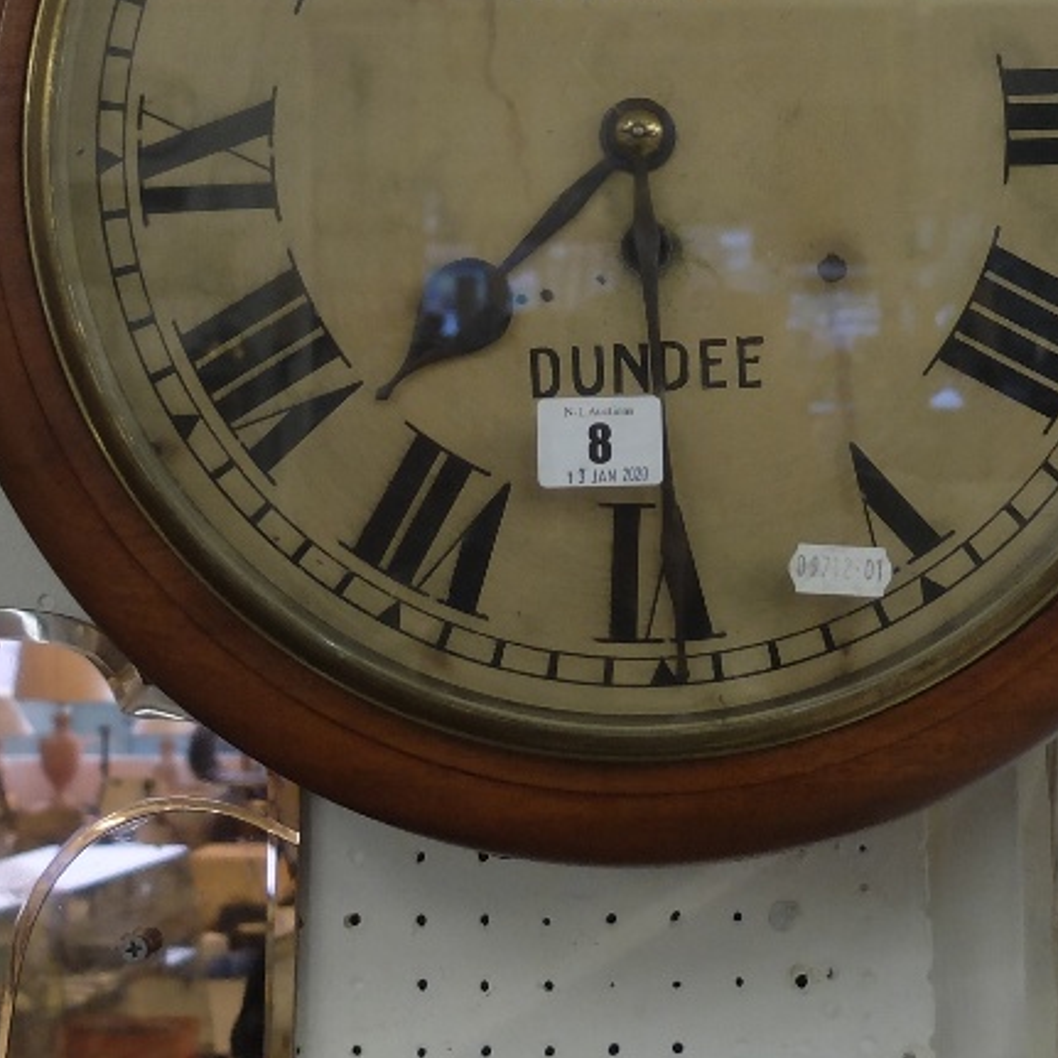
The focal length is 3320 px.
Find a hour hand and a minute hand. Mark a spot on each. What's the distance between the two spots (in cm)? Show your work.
Hour hand: at (482, 288), depth ≈ 87.0 cm
Minute hand: at (664, 489), depth ≈ 86.4 cm
Gap in the image plane ≈ 7.1 cm
Depth gap = 87.0 − 86.4 = 0.6 cm
Straight-line distance = √(gap in the image plane² + depth gap²) = √(7.1² + 0.6²) = 7.1 cm
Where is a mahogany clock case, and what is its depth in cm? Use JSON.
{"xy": [649, 776], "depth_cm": 85.2}
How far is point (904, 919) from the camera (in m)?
0.937
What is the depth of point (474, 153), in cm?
87.5
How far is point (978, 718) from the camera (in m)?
0.850
